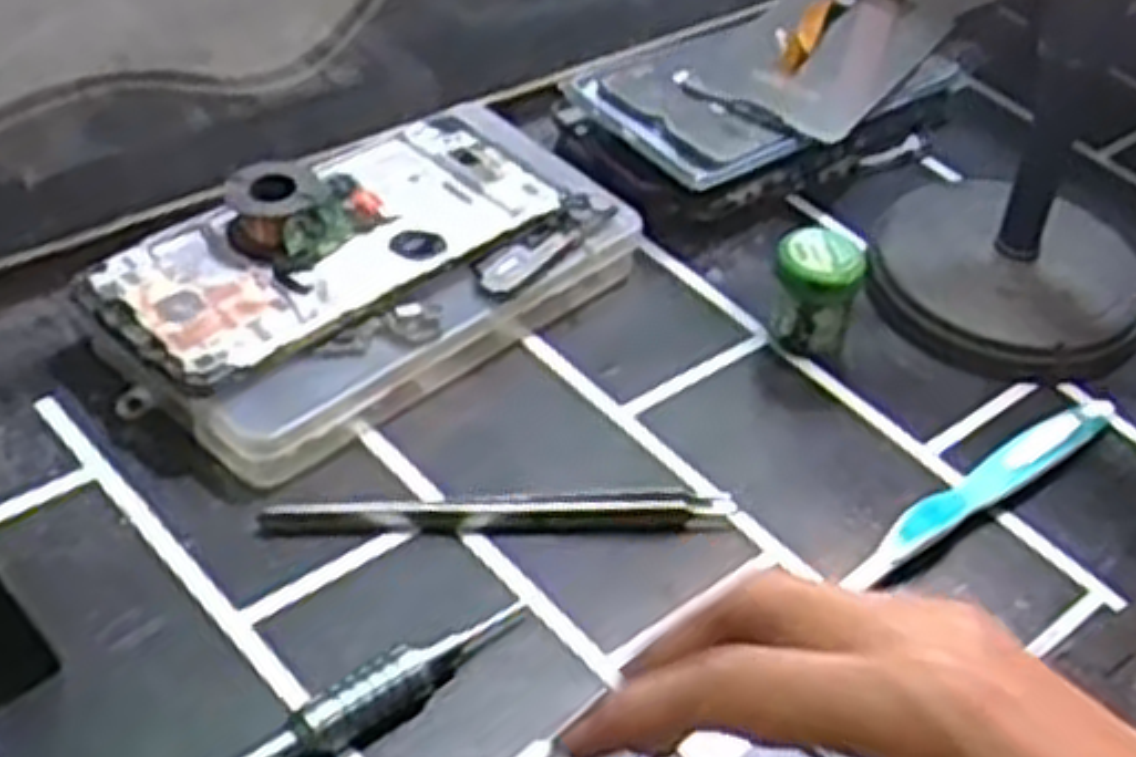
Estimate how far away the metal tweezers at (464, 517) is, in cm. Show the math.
Edges: (258, 523), (730, 511)
Real size across the view ≈ 14.3 cm
Size in pixels = √((730 - 258)² + (523 - 511)²) = 472 px
Focal length ≈ 1540 px
Depth = focal length · real size / size in pixels = 1540 · 14.3 / 472 = 46.7 cm
